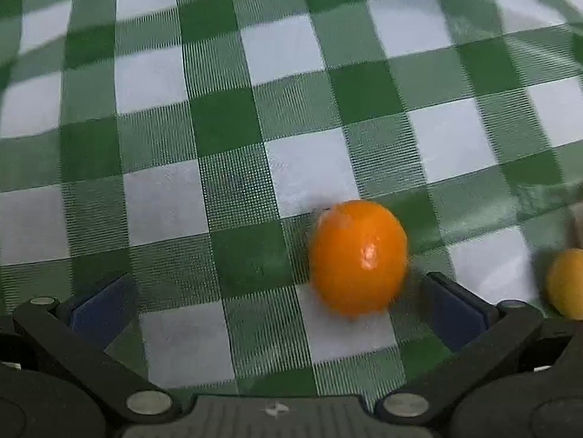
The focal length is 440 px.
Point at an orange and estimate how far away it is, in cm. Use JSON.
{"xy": [359, 243], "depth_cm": 13.6}
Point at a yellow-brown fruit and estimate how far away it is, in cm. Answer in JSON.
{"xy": [580, 280], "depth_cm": 12.7}
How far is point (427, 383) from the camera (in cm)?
6.4
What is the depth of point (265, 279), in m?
0.16
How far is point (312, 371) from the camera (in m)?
0.14
